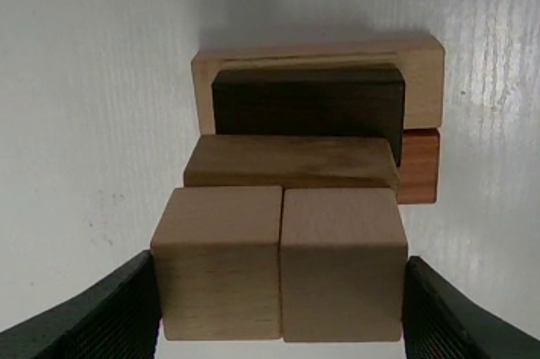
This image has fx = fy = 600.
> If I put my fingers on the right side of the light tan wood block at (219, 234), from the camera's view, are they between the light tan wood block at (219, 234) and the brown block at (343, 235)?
yes
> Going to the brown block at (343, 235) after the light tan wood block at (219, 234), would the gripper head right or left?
right
